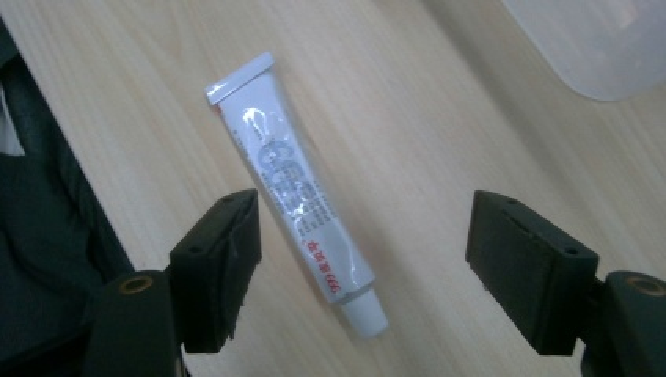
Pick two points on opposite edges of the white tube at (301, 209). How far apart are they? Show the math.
Physical size: about 12.2 cm
Edge pixels: (237, 71), (358, 332)
Size in pixels = sqrt((358 - 237)^2 + (332 - 71)^2) = 288 px
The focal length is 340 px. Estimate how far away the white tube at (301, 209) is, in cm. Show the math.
Depth = focal length * physical size / size in pixels = 340 * 12.2 / 288 = 14.4 cm
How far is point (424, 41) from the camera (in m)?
0.17
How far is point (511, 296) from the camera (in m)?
0.08
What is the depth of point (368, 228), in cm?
15.2
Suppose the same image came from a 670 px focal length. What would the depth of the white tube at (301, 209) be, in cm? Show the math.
Depth = focal length * physical size / size in pixels = 670 * 12.2 / 288 = 28.4 cm
